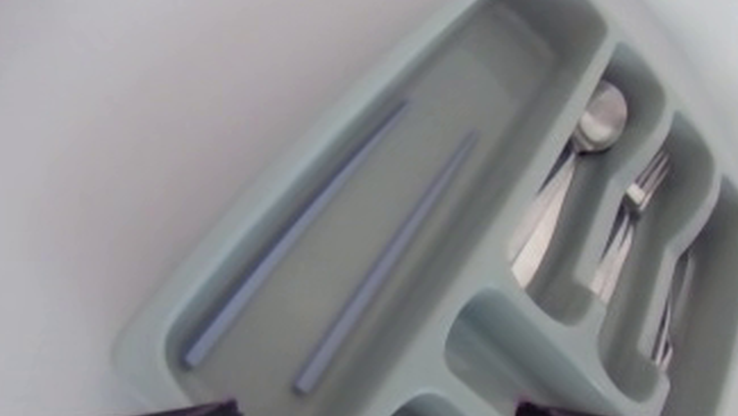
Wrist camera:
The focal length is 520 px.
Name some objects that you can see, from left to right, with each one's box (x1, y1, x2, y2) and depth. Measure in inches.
gray chopstick: [182, 100, 409, 368]; 8.3 in
gray chopstick: [293, 132, 477, 396]; 8.2 in
silver spoon: [506, 80, 629, 286]; 12.6 in
silver fork: [590, 150, 672, 302]; 13.1 in

